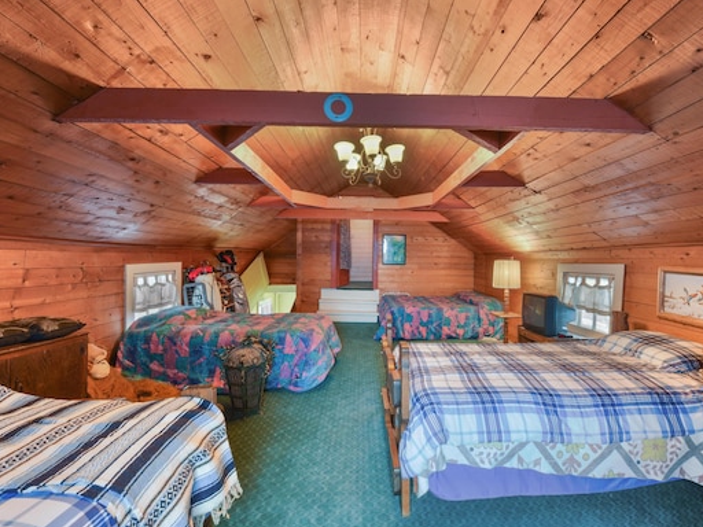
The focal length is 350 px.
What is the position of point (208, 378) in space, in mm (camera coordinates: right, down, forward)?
(-1320, 1076, 3441)

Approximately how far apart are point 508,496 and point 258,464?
57.9 inches

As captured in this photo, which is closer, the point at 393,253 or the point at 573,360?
the point at 573,360

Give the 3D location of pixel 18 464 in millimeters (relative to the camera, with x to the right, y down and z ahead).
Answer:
(-947, 578, 1113)

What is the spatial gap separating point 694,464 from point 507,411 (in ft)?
3.44

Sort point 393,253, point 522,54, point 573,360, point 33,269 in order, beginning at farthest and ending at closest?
point 393,253 → point 33,269 → point 573,360 → point 522,54

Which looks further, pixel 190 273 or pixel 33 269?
pixel 190 273

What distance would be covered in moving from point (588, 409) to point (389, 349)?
4.54ft

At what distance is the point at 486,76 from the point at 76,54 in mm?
1881

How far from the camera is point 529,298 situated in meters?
3.69

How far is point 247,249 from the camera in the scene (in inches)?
261

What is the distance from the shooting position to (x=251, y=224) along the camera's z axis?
5.23m

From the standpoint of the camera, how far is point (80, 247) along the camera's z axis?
319 centimetres

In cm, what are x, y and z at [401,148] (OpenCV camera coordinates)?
(45, -100, 297)

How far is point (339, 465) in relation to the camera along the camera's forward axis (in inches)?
86.6

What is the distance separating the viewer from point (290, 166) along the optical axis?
393cm

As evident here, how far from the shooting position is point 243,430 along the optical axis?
8.86 feet

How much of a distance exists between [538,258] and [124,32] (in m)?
4.51

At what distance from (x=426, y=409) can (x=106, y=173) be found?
2.42m

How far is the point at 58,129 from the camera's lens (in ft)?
6.03

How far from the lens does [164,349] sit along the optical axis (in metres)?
3.50

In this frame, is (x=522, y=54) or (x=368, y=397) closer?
(x=522, y=54)

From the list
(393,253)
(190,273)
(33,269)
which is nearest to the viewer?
(33,269)
